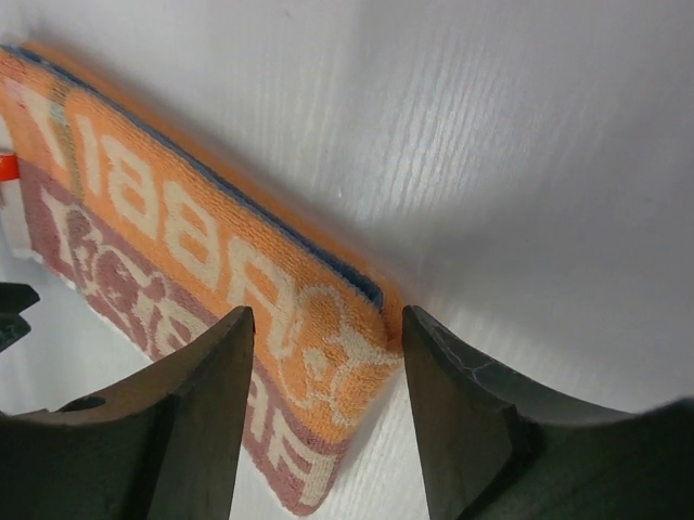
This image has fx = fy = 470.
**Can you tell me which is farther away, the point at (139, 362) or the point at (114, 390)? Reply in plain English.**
The point at (139, 362) is deeper.

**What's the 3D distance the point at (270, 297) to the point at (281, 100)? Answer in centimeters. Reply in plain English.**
Roughly 7.3 centimetres.

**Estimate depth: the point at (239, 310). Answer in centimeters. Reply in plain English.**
Depth: 13.6 centimetres.

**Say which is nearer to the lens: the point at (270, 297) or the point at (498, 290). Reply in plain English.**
Closer: the point at (498, 290)

